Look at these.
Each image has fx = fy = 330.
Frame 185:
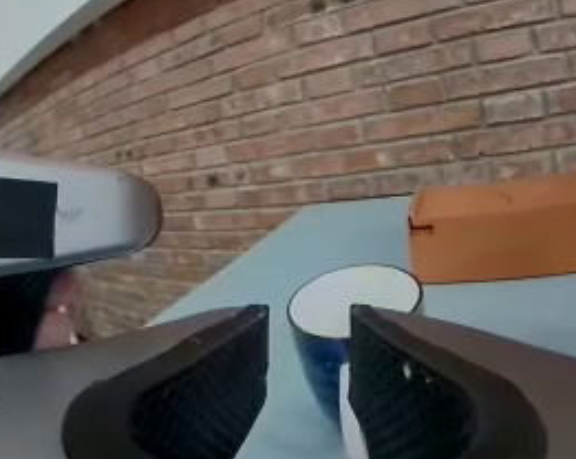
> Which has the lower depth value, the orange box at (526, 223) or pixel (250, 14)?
orange box at (526, 223)
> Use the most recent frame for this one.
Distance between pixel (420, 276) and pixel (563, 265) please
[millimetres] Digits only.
145
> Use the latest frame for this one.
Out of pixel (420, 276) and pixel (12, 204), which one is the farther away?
pixel (420, 276)
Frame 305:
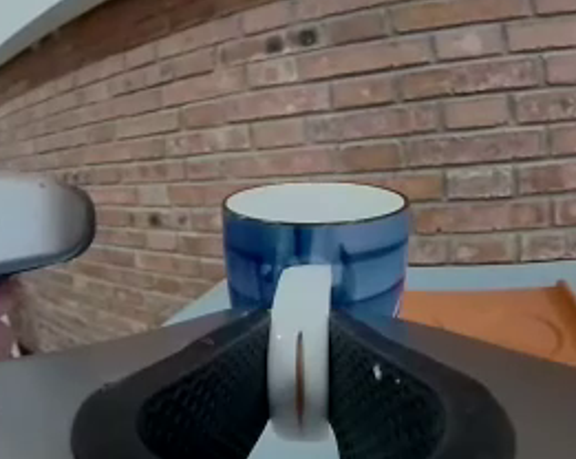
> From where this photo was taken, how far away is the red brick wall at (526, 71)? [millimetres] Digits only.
416
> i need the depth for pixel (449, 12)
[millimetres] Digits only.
431
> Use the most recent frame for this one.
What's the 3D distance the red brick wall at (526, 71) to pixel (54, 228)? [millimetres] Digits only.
603
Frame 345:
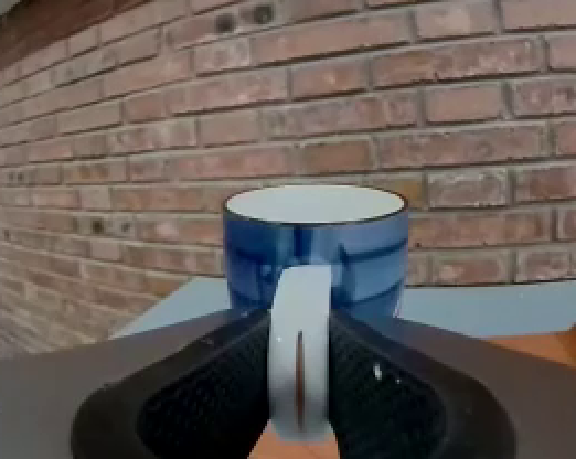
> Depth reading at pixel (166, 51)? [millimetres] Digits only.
513
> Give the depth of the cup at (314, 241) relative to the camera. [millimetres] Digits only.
117
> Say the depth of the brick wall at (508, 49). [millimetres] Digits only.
341
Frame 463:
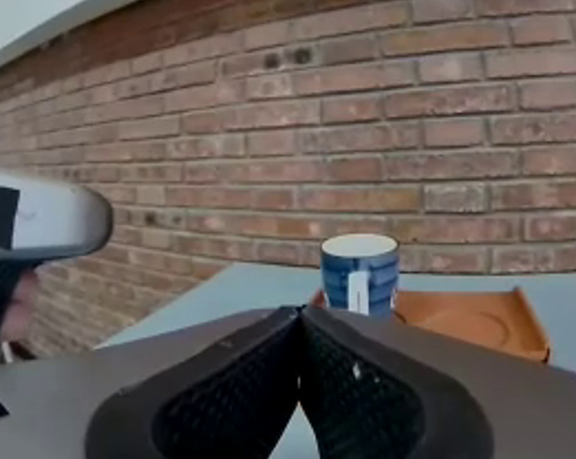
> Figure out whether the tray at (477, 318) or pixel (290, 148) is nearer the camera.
tray at (477, 318)
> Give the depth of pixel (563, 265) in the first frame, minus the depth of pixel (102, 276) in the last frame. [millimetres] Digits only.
-732
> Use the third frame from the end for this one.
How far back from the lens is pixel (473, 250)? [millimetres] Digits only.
538
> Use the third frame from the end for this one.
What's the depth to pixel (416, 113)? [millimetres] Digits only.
507
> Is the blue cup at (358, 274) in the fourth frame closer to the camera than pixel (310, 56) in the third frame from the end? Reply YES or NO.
YES.
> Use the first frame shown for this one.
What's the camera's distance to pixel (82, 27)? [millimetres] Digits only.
874
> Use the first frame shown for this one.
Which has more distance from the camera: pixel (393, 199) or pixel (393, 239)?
pixel (393, 199)
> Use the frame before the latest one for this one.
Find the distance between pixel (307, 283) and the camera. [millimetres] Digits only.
115
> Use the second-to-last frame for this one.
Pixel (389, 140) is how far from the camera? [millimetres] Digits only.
433
